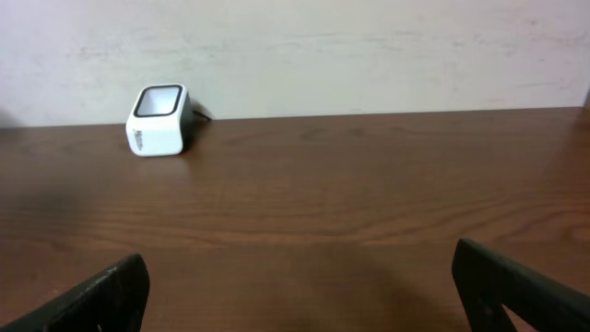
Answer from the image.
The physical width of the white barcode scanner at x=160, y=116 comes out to 10cm.
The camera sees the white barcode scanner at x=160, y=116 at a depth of 48cm.
